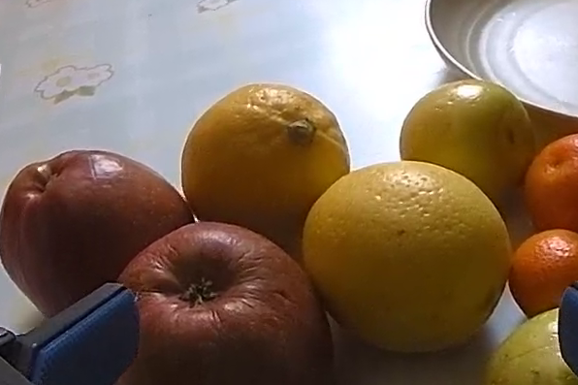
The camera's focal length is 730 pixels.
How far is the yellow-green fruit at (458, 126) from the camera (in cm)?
25.5
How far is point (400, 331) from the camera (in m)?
0.190
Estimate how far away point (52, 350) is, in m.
0.099
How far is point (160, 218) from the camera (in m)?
0.220
